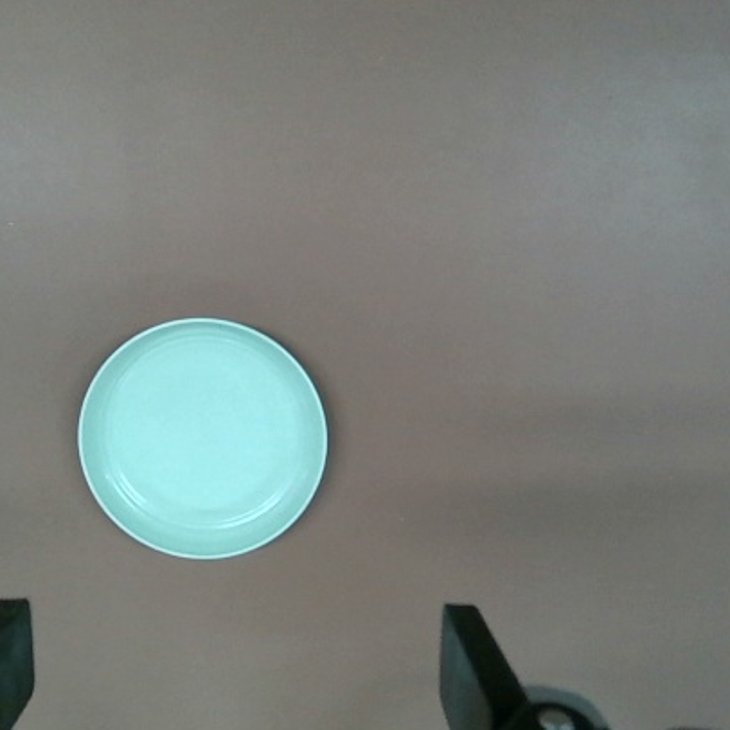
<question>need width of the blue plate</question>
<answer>19.8 cm</answer>
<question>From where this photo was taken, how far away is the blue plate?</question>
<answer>57.5 cm</answer>
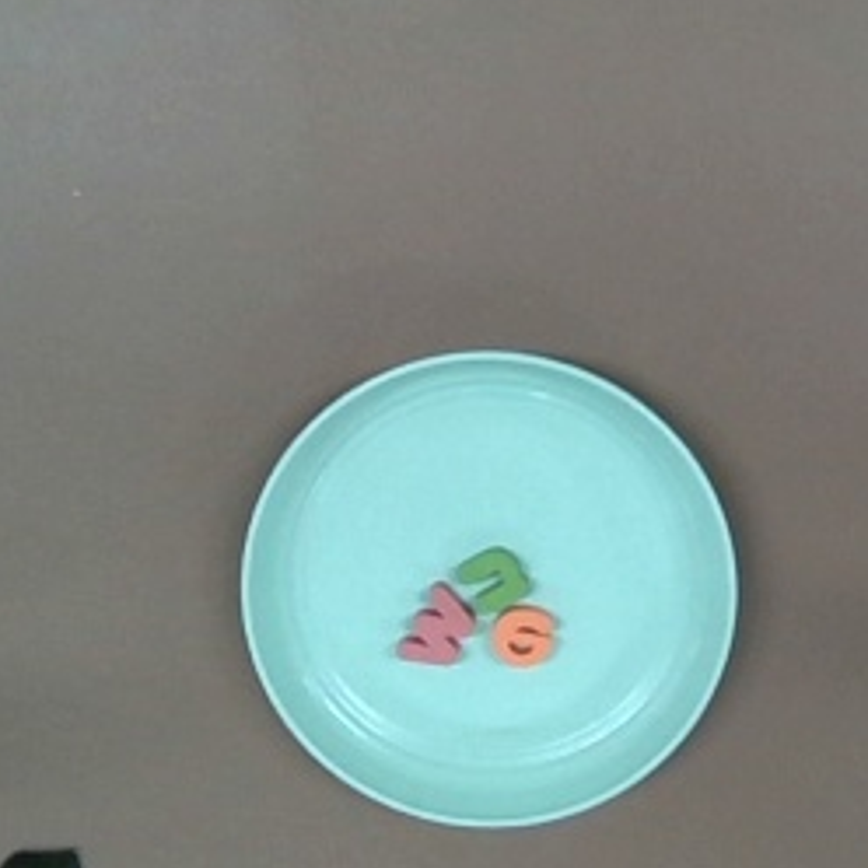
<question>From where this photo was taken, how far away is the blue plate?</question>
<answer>55.1 cm</answer>
